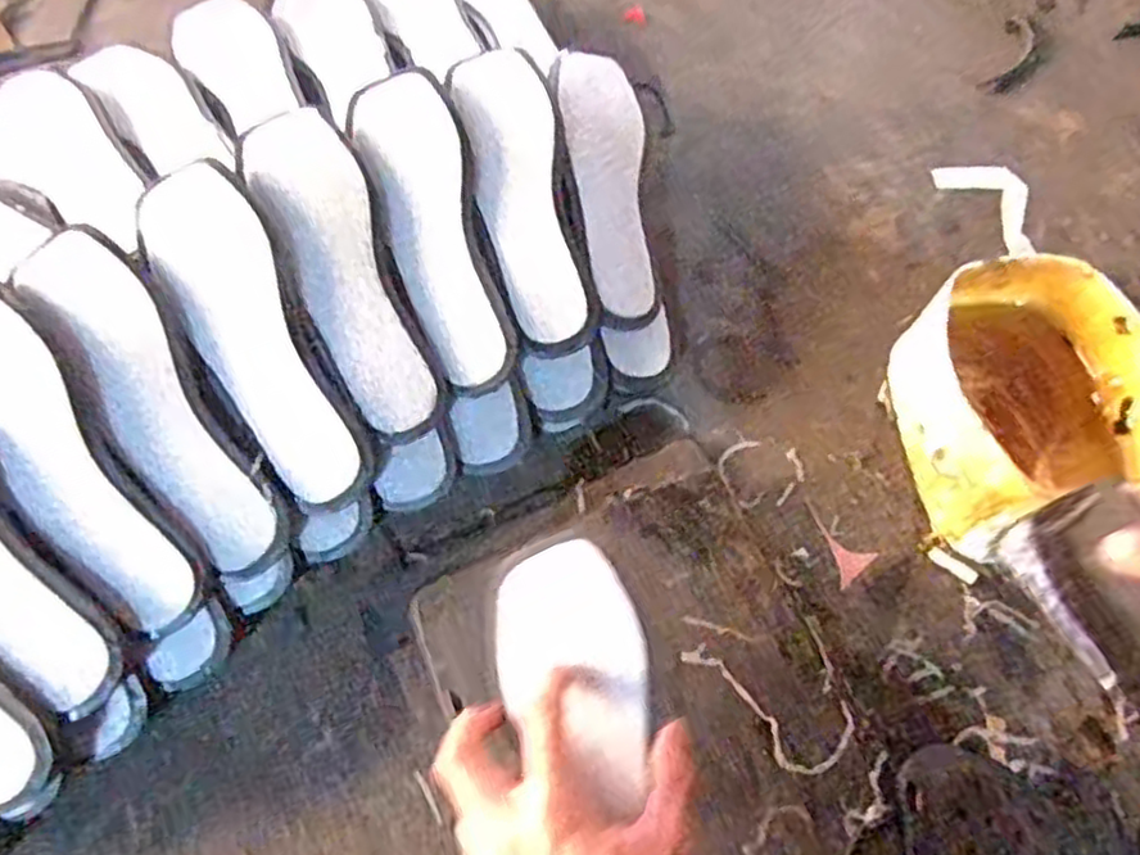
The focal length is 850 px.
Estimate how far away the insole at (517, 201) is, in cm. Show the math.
Edge pixels: (489, 50), (564, 351)
True span ≈ 23.0 cm
Span in pixels = √((564 - 489)² + (351 - 50)²) = 310 px
Depth = focal length × true span / span in pixels = 850 × 23.0 / 310 = 63.1 cm
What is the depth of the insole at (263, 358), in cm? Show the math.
Edge pixels: (170, 173), (335, 502)
True span ≈ 24.7 cm
Span in pixels = √((335 - 170)² + (502 - 173)²) = 368 px
Depth = focal length × true span / span in pixels = 850 × 24.7 / 368 = 57.1 cm
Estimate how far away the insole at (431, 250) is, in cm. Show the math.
Edge pixels: (386, 78), (493, 384)
True span ≈ 23.6 cm
Span in pixels = √((493 - 386)² + (384 - 78)²) = 324 px
Depth = focal length × true span / span in pixels = 850 × 23.6 / 324 = 61.9 cm
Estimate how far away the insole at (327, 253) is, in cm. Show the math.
Edge pixels: (277, 116), (422, 425)
True span ≈ 23.9 cm
Span in pixels = √((422 - 277)² + (425 - 116)²) = 341 px
Depth = focal length × true span / span in pixels = 850 × 23.9 / 341 = 59.6 cm
